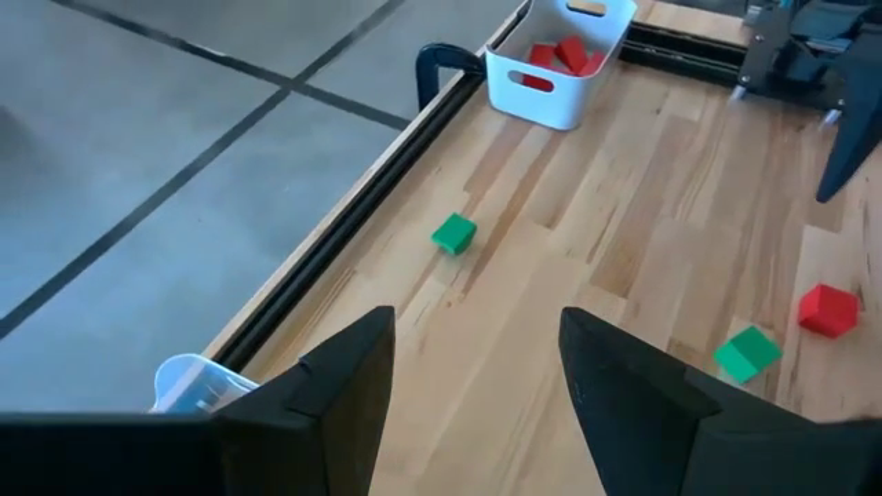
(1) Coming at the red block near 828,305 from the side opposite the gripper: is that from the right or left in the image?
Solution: right
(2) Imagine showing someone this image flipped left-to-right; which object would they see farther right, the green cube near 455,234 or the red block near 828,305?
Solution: the green cube
